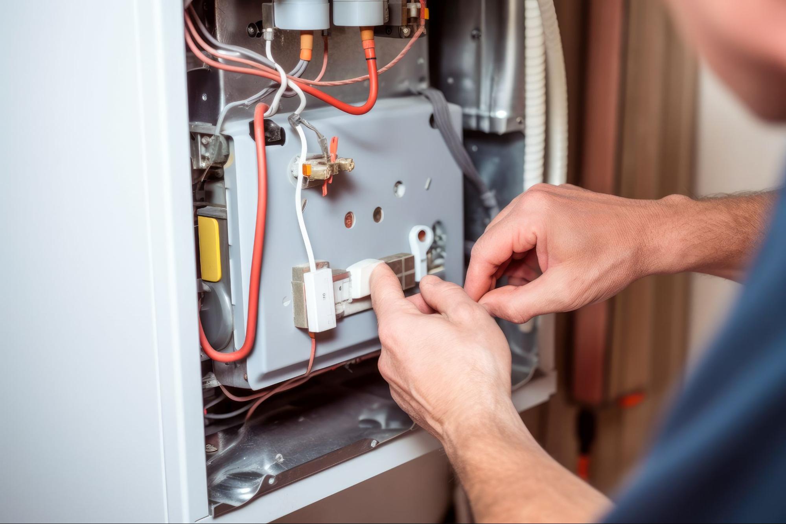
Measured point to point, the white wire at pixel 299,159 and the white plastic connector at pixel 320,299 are 12 centimetres apart.
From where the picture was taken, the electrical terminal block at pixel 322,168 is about 97 centimetres away.
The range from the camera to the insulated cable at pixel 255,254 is 96 centimetres.
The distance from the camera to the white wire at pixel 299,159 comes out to 98 centimetres.
